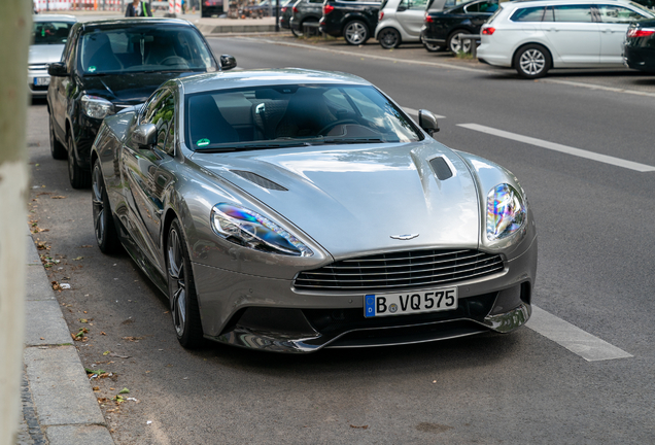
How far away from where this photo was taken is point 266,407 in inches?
159

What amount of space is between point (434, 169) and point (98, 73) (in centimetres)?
620

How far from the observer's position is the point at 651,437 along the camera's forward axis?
3609 mm

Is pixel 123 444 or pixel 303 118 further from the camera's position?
pixel 303 118

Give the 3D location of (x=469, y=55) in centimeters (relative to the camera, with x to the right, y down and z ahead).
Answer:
(407, -481, 2633)

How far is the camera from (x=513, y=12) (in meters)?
20.1

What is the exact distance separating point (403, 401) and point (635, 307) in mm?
1890

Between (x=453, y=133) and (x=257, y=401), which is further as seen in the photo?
(x=453, y=133)

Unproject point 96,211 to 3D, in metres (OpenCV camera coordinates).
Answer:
(-1.81, -0.08, 7.15)

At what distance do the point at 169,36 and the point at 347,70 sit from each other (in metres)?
12.9

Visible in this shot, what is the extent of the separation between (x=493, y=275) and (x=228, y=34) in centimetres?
4199

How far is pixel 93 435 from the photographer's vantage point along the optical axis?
366cm

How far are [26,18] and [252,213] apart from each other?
8.89ft

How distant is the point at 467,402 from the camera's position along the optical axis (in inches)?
158

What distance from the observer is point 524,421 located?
12.4 feet

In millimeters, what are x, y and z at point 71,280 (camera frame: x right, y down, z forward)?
(-1739, 395, 6219)

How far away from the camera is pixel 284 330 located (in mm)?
4301

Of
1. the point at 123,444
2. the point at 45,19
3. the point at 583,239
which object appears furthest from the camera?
the point at 45,19

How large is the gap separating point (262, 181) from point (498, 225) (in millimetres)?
1228

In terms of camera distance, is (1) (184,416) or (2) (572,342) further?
(2) (572,342)

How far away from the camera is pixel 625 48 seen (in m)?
17.9

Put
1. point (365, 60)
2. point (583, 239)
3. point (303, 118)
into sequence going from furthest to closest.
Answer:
point (365, 60)
point (583, 239)
point (303, 118)

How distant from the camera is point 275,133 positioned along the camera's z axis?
18.5 feet
